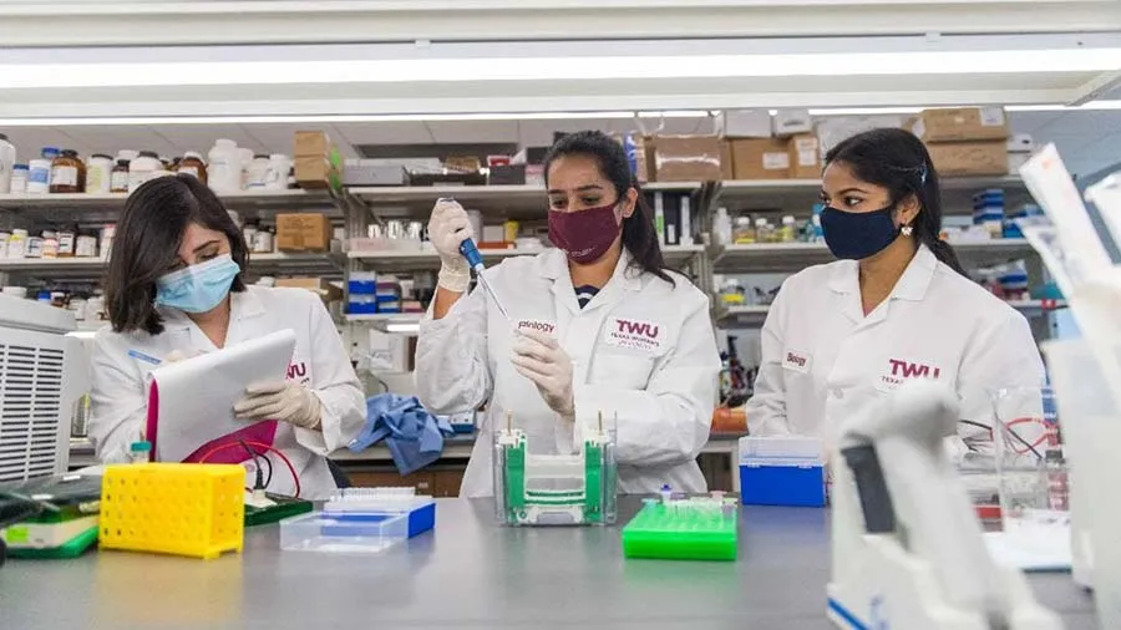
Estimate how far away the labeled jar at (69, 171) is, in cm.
392.0
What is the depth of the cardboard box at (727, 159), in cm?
399.8
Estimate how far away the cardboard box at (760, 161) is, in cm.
398.2
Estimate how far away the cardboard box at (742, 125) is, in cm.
400.0
